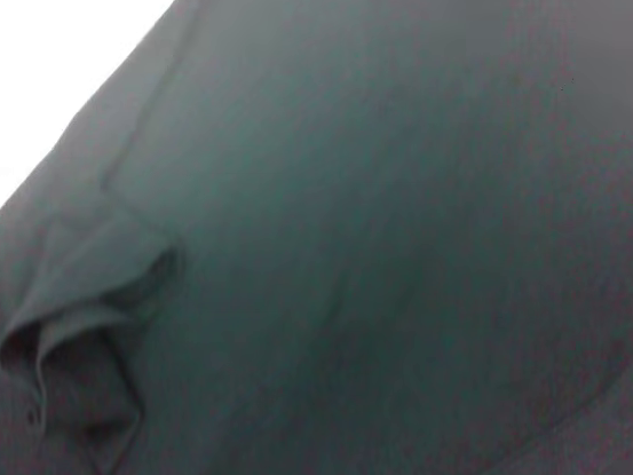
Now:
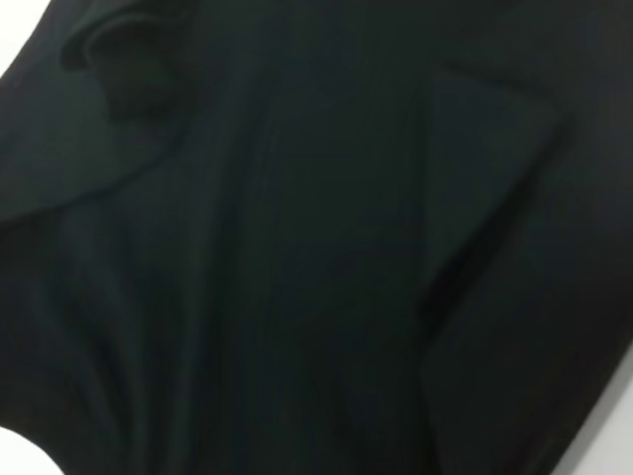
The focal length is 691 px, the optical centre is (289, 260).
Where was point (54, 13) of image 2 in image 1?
out of view
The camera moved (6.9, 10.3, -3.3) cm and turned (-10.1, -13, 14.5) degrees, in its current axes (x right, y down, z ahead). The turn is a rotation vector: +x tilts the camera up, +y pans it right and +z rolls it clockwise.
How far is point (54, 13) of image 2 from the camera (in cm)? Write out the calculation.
Same point in image 1: out of view, so can't triangulate
Estimated depth ≈ 46.1 cm
